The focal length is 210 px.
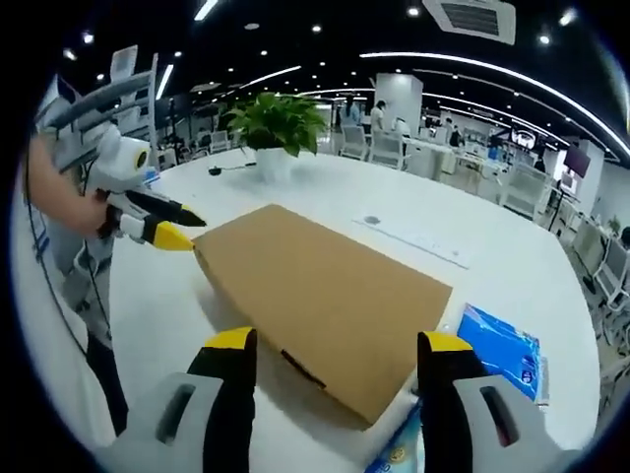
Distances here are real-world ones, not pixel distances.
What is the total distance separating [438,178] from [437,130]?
2229 mm

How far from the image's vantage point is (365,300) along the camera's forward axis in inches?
6.78

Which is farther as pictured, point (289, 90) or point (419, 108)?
point (289, 90)

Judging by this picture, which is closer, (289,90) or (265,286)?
(265,286)

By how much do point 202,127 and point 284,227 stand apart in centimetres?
639.9

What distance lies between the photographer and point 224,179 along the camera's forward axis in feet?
2.588

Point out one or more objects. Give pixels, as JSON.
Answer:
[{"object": "blue plastic pack", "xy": [500, 351]}]

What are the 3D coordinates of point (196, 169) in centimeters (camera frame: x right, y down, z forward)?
(-81.5, -43.0, 102.7)

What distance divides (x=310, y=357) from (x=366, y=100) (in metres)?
6.479

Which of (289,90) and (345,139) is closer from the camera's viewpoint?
(345,139)

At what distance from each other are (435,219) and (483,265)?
0.206 metres

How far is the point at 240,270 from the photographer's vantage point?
199mm

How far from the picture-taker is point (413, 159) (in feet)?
8.931

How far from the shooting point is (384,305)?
0.545 feet

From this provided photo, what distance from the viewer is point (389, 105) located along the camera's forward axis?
4.527m

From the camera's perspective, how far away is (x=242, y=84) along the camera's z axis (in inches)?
183.31

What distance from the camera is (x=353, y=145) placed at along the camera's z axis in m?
2.957

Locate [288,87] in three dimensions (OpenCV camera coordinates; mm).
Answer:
(-1322, -4941, 5284)
